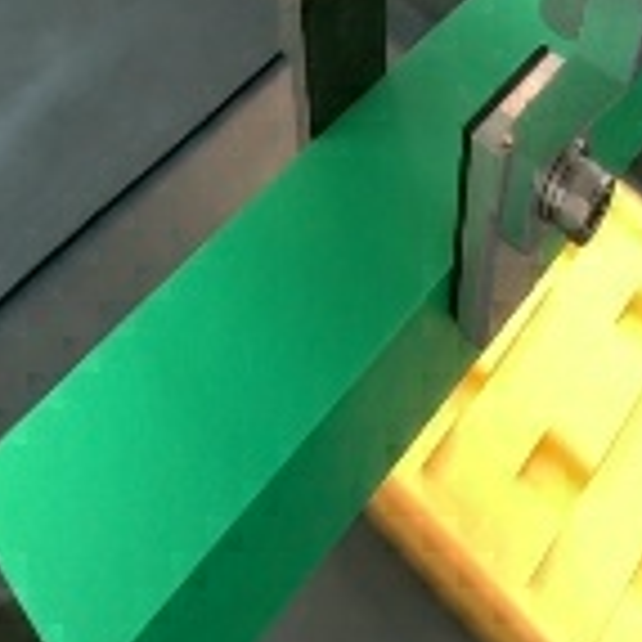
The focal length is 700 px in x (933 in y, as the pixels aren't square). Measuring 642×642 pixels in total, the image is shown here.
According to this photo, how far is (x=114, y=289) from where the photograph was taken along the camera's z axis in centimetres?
51.2

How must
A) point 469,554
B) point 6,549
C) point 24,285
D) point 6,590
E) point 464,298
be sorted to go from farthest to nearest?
1. point 24,285
2. point 6,590
3. point 469,554
4. point 464,298
5. point 6,549

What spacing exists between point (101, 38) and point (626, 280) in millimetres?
397

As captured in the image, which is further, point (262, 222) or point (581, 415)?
point (581, 415)

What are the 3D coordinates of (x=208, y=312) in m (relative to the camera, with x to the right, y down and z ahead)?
(-0.021, -0.001, 0.136)

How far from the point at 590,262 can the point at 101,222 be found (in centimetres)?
35.3

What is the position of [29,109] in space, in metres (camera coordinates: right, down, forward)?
(-0.205, -0.111, 0.515)

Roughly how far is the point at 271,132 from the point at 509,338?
0.823 ft

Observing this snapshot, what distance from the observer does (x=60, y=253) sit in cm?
52.8

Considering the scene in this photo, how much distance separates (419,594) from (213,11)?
38.2 centimetres

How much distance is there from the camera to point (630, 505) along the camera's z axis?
1.234 ft

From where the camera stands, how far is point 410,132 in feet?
0.519

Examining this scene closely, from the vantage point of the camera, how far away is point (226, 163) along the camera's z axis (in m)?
0.563

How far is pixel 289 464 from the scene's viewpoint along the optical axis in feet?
0.404

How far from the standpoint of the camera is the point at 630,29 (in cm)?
10.2

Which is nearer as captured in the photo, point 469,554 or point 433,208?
point 433,208

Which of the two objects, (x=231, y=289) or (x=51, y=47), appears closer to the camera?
(x=231, y=289)

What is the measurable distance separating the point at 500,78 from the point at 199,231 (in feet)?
1.290

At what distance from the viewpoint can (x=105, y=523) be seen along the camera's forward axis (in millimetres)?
117

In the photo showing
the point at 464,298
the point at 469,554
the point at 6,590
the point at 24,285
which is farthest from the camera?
the point at 24,285

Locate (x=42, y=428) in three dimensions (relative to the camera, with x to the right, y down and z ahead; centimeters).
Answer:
(-4.9, 1.4, 12.6)

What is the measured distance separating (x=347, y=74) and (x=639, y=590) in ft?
1.020

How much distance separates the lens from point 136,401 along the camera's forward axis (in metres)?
0.128
